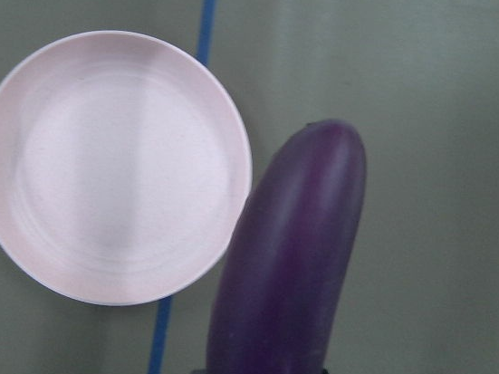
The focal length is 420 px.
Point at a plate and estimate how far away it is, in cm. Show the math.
Pixel: (113, 154)
Endpoints: (59, 293), (161, 41)
Size in pixels = √((161 - 59)² + (293 - 41)²) = 272 px
Physical size ≈ 20.2 cm
Distance = focal length · physical size / size in pixels = 420 · 20.2 / 272 = 31.2 cm
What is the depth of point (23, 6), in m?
0.337
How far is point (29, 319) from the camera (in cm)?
33.0
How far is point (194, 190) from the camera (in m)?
0.333
